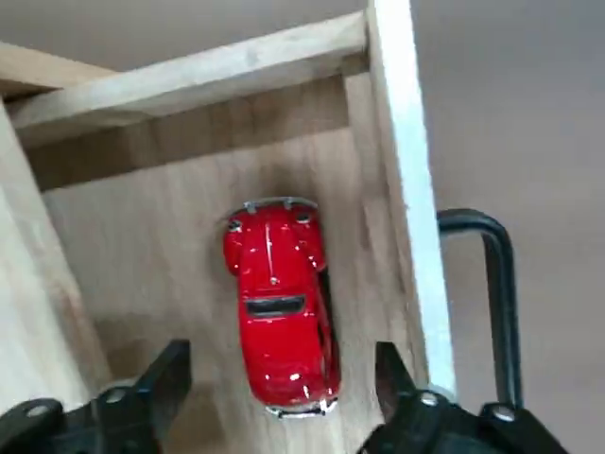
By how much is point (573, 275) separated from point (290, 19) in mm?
301

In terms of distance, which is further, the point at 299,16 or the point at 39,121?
the point at 299,16

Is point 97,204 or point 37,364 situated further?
point 97,204

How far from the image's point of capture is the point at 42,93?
0.406 feet

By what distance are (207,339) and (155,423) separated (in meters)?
0.077

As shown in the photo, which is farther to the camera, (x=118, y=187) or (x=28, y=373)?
(x=118, y=187)

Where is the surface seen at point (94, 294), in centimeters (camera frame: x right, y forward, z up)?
(-10.9, 18.8, -3.2)

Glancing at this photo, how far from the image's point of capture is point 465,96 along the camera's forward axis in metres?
0.270

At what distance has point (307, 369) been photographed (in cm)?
15.7

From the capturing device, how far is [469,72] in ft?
0.871

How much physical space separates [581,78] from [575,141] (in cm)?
4.4

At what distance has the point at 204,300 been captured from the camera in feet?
0.595

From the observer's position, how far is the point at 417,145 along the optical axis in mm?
100

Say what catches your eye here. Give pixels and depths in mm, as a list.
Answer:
- red toy car [279,307]: 153 mm

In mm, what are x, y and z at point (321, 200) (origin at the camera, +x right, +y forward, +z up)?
(8, 163, 14)

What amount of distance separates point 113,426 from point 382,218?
111 mm

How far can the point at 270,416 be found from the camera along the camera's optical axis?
0.637 ft

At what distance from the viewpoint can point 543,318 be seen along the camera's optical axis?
0.308 meters
